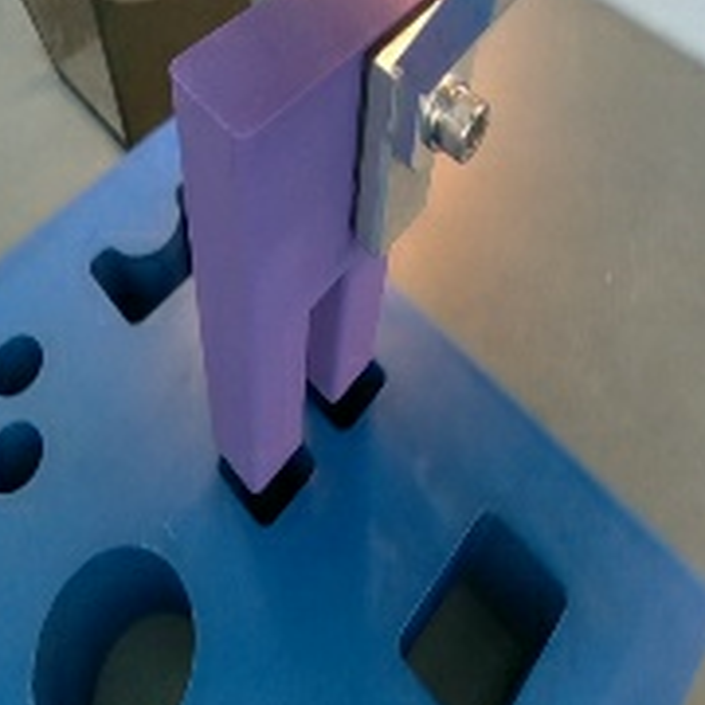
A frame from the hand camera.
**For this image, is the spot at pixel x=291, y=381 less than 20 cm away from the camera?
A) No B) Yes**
B

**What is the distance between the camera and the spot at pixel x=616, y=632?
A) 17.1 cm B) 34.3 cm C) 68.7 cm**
A

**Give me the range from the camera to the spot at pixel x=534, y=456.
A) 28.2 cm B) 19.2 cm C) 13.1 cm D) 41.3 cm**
B

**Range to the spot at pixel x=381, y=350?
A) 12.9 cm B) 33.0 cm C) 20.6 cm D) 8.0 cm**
C

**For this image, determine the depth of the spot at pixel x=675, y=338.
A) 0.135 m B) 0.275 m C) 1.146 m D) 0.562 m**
B

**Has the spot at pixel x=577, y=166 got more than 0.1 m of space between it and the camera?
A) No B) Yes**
B

